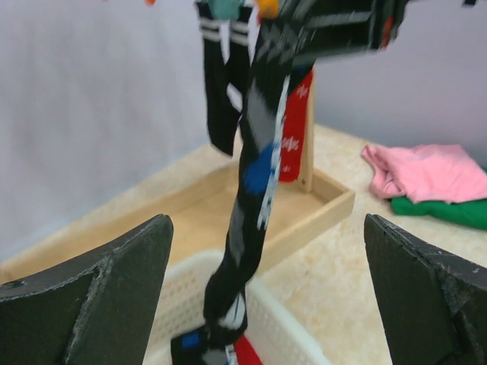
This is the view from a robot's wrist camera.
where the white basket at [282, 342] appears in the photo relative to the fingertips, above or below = below
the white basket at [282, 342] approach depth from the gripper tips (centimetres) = 2.2
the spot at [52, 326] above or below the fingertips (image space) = below
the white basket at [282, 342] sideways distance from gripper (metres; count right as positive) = +0.018
